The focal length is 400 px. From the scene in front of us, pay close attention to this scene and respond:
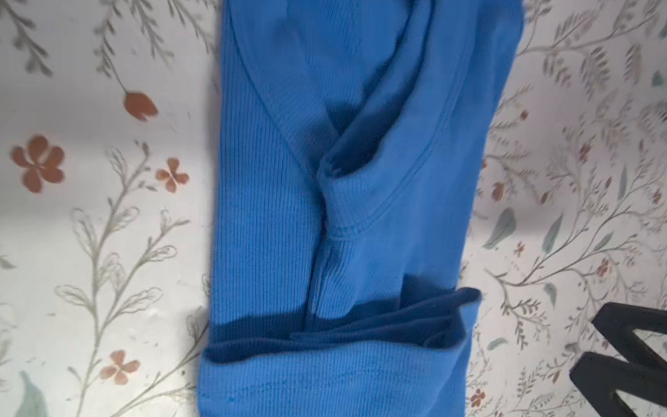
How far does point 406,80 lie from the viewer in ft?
0.627

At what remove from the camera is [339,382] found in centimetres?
17.9

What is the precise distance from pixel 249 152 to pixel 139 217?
0.159ft

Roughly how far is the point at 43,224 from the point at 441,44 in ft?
0.597

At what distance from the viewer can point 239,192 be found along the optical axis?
0.509 ft

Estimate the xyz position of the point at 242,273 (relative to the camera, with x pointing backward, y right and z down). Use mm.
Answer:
(-161, -39, 26)

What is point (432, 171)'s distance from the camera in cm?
19.8

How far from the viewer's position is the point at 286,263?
170 mm

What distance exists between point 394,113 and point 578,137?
0.181m

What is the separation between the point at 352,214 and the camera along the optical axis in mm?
160

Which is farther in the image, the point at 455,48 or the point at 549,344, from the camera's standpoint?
the point at 549,344

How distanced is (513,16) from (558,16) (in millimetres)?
74

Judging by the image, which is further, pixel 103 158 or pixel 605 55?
pixel 605 55

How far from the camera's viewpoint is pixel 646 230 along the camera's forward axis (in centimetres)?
38.8

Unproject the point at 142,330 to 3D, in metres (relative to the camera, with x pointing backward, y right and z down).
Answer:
(-0.147, -0.078, 0.046)

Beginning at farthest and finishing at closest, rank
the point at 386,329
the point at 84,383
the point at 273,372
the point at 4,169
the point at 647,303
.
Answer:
the point at 647,303 → the point at 386,329 → the point at 273,372 → the point at 84,383 → the point at 4,169

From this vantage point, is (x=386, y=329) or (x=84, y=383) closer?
(x=84, y=383)

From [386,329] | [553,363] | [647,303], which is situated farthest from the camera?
[647,303]

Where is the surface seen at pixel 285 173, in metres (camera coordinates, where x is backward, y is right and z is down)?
(-0.164, -0.021, -0.013)

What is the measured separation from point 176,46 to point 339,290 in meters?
0.113

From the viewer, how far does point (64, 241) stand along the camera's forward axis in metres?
0.127

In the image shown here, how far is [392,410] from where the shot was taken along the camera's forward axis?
0.641 feet

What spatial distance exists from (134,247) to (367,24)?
0.432ft
